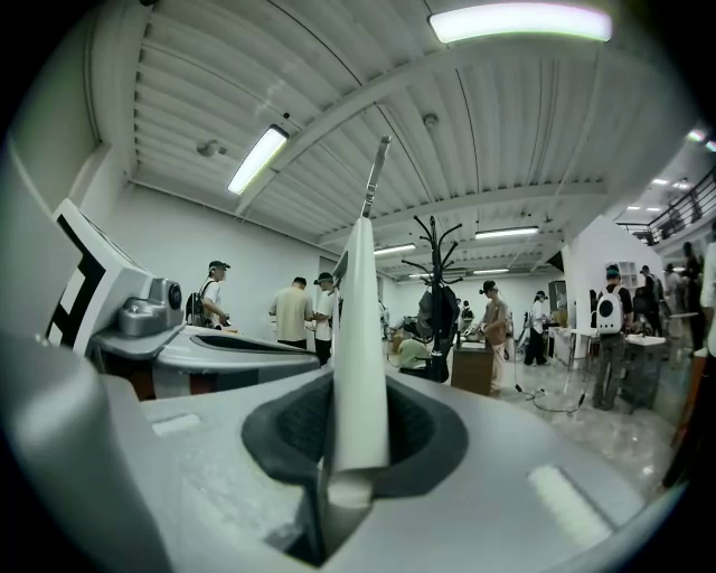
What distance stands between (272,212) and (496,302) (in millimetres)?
4043

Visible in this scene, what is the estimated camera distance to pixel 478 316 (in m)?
4.604

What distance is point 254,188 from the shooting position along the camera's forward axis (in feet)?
6.323

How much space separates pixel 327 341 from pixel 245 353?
2393 millimetres

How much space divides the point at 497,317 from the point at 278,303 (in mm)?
2973

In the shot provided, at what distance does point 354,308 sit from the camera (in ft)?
0.319

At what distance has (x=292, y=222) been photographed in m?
3.311

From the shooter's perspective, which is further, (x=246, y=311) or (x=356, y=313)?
(x=246, y=311)

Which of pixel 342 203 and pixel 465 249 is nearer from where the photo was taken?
pixel 342 203

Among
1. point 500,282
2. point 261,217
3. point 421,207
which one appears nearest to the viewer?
point 421,207

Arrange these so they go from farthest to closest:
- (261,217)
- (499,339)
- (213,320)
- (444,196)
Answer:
(261,217) > (444,196) > (499,339) > (213,320)

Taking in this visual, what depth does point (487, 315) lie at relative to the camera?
6.916 ft

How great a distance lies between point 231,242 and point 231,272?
558 mm

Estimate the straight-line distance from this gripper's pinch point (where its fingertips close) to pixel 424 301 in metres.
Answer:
0.926

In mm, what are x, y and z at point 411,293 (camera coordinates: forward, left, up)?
(4990, -1592, -243)

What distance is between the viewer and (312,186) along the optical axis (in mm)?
2261

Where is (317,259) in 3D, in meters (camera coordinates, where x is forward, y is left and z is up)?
(4.194, 1.056, 0.680)

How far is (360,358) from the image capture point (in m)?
0.076

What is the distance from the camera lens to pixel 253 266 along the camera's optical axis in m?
2.955

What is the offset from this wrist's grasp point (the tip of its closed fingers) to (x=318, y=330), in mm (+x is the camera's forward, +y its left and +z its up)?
(2231, 571, -591)

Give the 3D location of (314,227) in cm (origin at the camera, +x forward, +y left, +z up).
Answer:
(358.6, 97.4, 129.4)

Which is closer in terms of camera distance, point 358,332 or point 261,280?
point 358,332

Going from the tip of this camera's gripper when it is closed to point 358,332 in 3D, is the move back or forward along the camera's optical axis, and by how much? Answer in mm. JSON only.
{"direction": "back", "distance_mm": 20}

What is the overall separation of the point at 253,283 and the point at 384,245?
10.267 feet

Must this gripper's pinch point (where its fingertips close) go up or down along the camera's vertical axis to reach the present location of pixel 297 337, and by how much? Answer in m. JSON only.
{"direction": "down", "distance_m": 0.627}

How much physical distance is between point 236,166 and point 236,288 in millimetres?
2027

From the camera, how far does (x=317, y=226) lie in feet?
11.560
